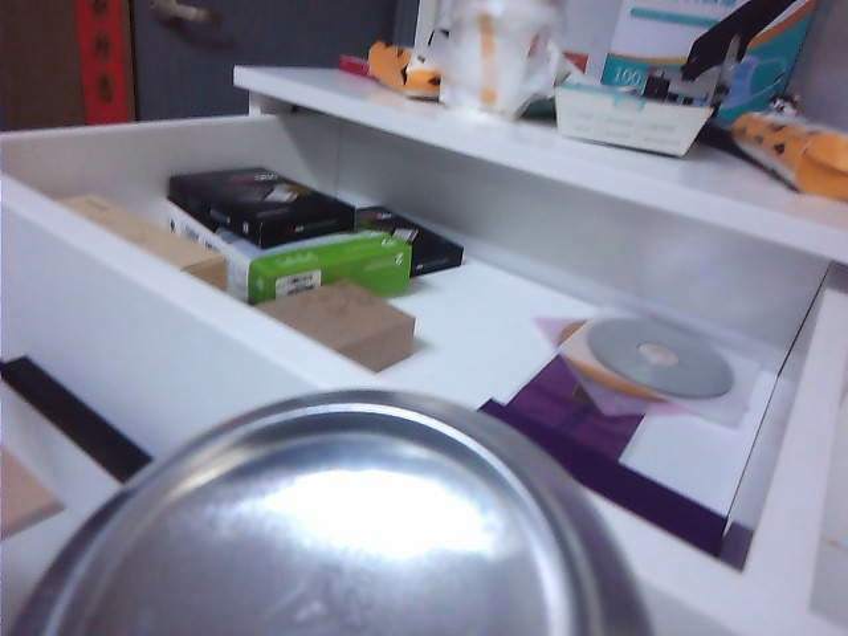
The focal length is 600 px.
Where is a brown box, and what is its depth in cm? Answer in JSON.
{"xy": [339, 314], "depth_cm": 43.3}
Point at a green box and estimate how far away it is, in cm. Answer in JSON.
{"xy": [372, 259], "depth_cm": 50.5}
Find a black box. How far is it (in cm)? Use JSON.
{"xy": [263, 206], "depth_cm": 49.9}
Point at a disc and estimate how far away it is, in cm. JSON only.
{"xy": [657, 357], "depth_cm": 50.1}
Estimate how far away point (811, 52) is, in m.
0.856
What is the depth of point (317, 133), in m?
0.681
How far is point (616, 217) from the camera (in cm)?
55.7
